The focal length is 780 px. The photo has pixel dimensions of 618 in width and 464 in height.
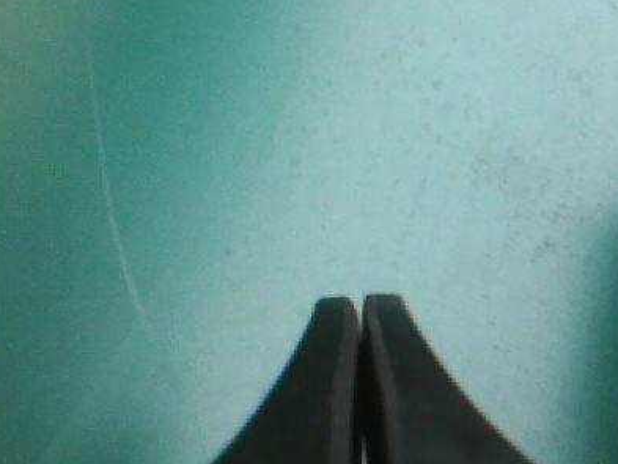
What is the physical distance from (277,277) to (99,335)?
0.199 feet

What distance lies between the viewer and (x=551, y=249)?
311 mm

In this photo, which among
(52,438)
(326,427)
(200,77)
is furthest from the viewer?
(200,77)

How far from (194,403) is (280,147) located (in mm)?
95

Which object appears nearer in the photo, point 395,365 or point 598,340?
point 395,365

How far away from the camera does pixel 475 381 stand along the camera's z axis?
28.5 centimetres

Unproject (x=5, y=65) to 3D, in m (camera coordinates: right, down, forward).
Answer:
(-0.103, -0.057, 0.269)

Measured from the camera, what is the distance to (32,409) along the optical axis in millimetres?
242

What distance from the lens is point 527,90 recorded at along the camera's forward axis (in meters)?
0.33

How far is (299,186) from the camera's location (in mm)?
287

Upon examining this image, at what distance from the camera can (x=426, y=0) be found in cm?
33.0

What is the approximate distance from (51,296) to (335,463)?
193mm

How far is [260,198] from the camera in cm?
28.1

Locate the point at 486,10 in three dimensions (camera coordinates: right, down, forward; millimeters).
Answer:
(80, -100, 338)

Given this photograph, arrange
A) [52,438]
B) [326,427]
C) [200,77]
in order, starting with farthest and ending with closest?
1. [200,77]
2. [52,438]
3. [326,427]

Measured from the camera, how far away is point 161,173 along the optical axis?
273 millimetres

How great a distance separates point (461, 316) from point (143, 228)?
4.68 inches

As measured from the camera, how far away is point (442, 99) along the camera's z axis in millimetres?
317

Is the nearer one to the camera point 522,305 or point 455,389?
point 455,389

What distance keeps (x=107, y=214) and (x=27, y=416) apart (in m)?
0.07

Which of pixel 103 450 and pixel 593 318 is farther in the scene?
pixel 593 318

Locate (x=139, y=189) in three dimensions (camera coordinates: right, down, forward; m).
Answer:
(-0.058, -0.015, 0.269)

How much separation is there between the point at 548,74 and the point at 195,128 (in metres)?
0.16
